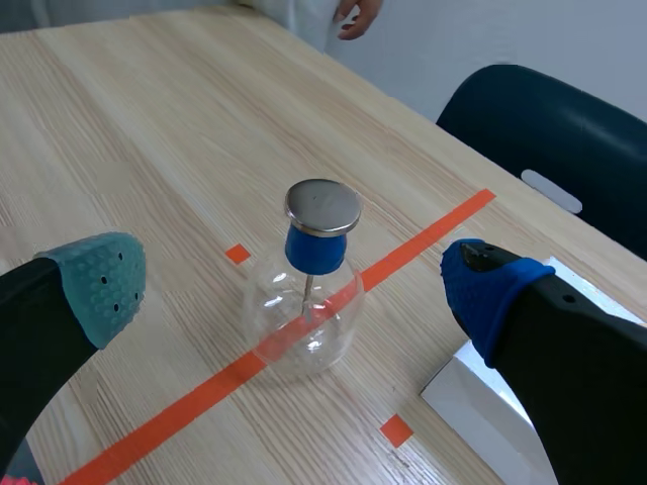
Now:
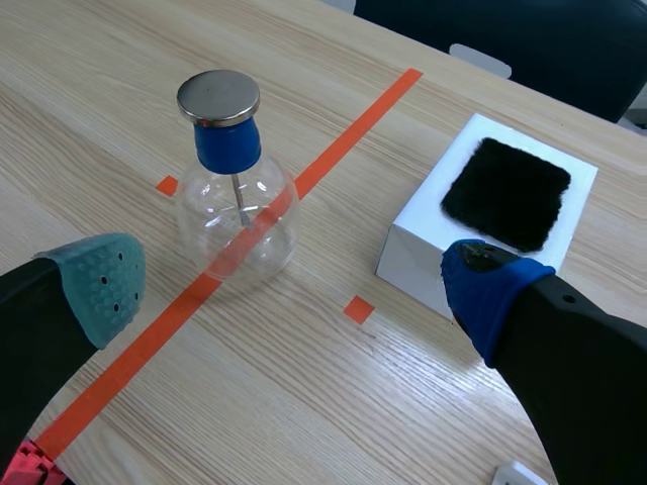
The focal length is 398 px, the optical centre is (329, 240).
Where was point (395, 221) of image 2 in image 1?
[457, 354]
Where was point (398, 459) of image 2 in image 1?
out of view
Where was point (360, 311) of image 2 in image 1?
[397, 433]
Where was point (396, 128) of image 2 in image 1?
hidden
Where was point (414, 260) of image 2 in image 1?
[467, 397]
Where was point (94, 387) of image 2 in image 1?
[120, 446]
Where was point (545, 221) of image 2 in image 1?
hidden
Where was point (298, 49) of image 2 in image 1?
[382, 148]
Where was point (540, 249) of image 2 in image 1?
hidden
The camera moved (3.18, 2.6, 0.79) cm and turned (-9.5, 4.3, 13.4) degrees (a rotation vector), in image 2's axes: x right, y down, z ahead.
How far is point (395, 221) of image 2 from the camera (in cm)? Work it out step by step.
Match in image 1: (457, 354)
Lens distortion: small
Without the rotation = (457, 354) rotated by (9.5, -4.3, -13.4) degrees = (436, 257)
Parallax in x = 436 − 395 = 41 px
Pixels from centre = 436 − 329 = 107 px
Depth = (focal length × move right − pixels from centre × move ahead) ÷ parallax = (398 × 3.18 − 107 × 0.79) ÷ 41 = (1265.64 − 84.53) ÷ 41 = 1181.11 ÷ 41 = 28.8 cm
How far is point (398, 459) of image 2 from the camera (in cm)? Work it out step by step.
Match in image 1: out of view, so can't triangulate
Depth by eye ≈ 26.8 cm
